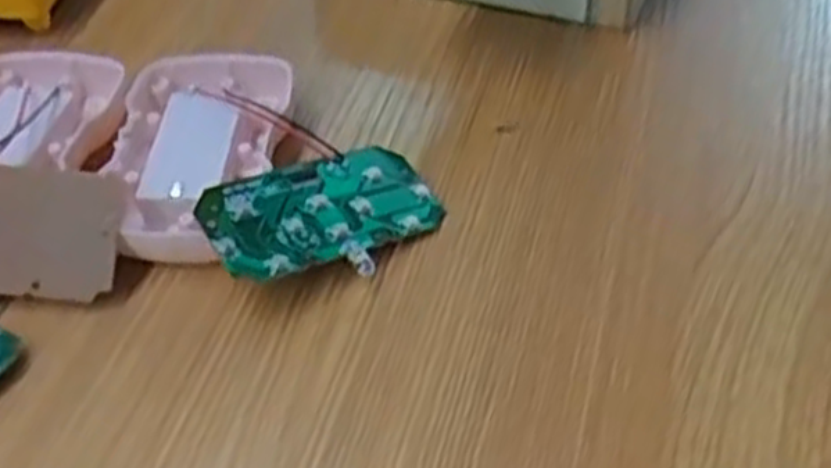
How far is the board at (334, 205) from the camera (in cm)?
31.3
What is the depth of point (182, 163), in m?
0.327
